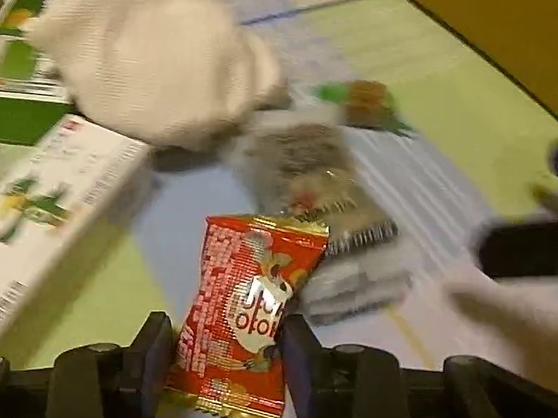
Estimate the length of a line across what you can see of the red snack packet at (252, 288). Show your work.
Actual span ≈ 6.1 cm
Edge pixels: (221, 416), (270, 217)
Span in the image = √((270 − 221)² + (416 − 217)²) = 205 px
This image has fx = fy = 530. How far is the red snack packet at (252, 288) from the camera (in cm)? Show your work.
Depth = focal length × actual span ÷ span in the image = 530 × 6.1 ÷ 205 = 15.8 cm
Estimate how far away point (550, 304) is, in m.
0.184
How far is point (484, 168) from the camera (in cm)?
22.9
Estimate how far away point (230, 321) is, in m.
0.149
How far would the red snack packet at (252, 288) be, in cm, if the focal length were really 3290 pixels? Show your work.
Depth = focal length × actual span ÷ span in the image = 3290 × 6.1 ÷ 205 = 97.9 cm
